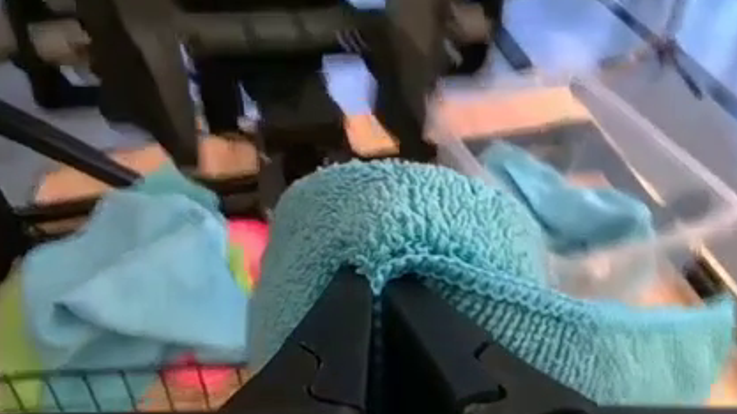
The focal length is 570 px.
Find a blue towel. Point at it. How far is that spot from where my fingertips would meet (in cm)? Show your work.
Where the fingertips would meet: at (380, 290), depth ≈ 10.9 cm
Blue towel: at (135, 299), depth ≈ 49.7 cm
Forward = object depth − fingertip depth = 49.7 − 10.9 = 38.8 cm
Right of the fingertips ≈ -17.6 cm
Down from the fingertips ≈ 7.5 cm
Total distance = √(forward² + right² + down²) = √(38.8² + (-17.6)² + 7.5²) = 43.3 cm
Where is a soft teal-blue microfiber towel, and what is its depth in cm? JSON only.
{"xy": [387, 218], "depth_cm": 10.7}
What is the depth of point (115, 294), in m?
0.49
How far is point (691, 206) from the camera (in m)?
0.53
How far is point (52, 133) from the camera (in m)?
0.60
